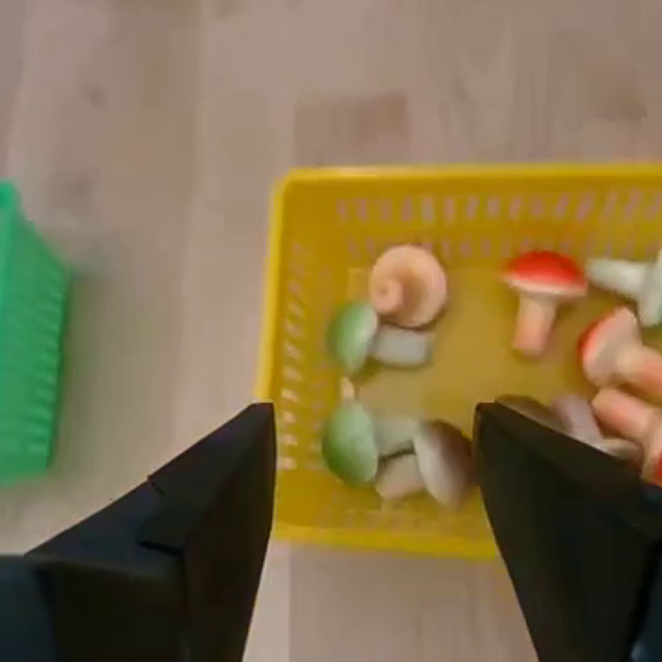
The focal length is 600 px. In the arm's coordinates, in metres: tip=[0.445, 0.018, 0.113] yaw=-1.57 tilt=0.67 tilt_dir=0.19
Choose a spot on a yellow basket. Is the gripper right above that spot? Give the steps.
Yellow basket: at (537, 181)
Spot straight below the gripper: (398, 477)
Error right in the image ~ 0.046 m
Error up in the image ~ 0.083 m
Image right, in the arm's axes = (cos(yaw), sin(yaw)) = (cos(-1.57), sin(-1.57)) = (0.001, -1.000)
Image up, in the arm's axes = (-sin(yaw), cos(yaw)) = (1.000, 0.001)
Move = error right * image right + error up * image up = 0.046 * (0.001, -1.000) + 0.083 * (1.000, 0.001) = (0.083, -0.046) m
Target = tip + move = (0.445, 0.018) + (0.083, -0.046) = (0.528, -0.028) m
Distance to move = sqrt(0.083**2 + (-0.046)**2) = 0.095 m
Lined up (within 0.02 m)? 0.095 >= 0.02, so no
